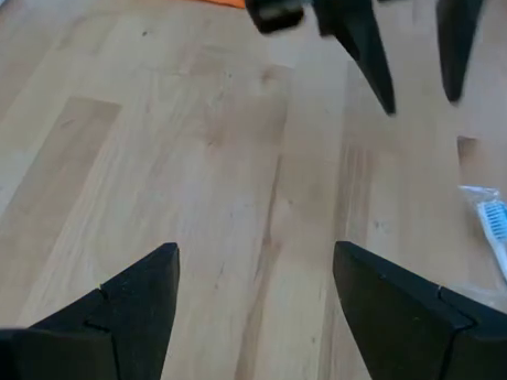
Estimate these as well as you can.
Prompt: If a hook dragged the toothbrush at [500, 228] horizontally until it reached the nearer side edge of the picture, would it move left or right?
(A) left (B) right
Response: (B) right

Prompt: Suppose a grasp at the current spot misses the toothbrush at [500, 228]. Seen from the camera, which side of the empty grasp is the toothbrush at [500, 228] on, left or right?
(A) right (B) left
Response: (A) right

